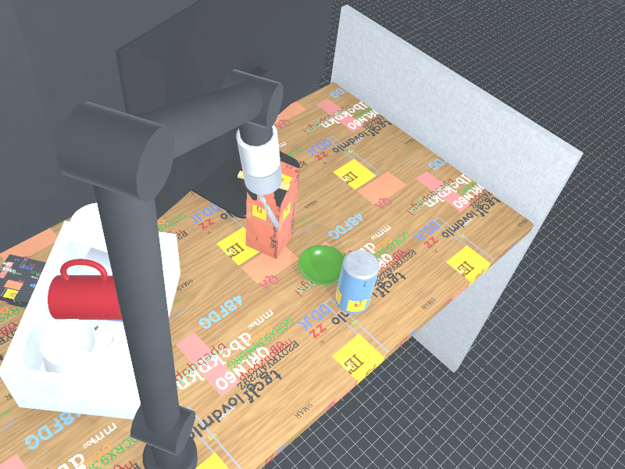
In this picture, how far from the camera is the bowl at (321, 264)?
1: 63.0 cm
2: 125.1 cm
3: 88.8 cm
2
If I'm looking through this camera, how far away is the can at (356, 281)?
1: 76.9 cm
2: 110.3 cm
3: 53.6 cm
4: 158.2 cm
2
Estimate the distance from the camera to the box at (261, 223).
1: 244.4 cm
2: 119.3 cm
2
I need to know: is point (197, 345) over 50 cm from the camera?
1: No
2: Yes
2
